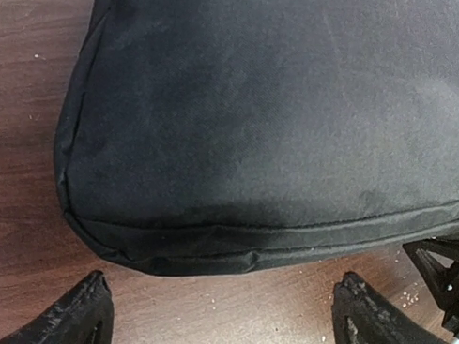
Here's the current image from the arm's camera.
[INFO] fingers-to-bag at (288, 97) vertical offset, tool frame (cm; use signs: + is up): +4.8
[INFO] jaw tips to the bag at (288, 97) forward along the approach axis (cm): 5.1
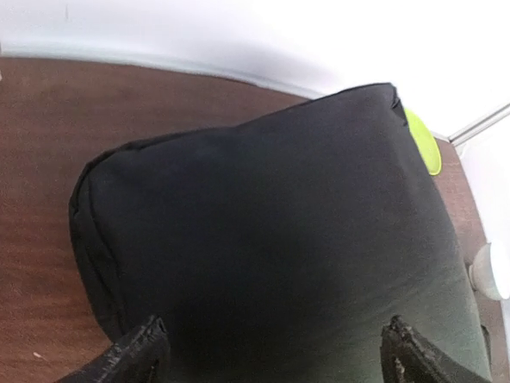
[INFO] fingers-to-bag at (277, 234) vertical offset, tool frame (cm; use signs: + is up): +0.9
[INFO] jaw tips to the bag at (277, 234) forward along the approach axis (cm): 5.2
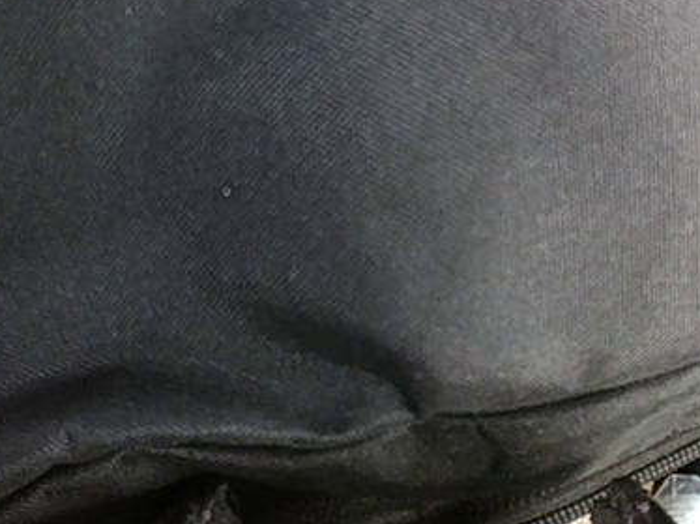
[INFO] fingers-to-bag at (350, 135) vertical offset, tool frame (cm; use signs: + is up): +6.0
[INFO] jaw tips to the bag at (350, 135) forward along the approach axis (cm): 1.0
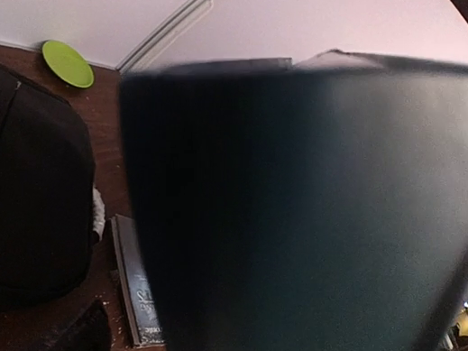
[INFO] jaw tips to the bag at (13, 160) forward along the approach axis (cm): 14.5
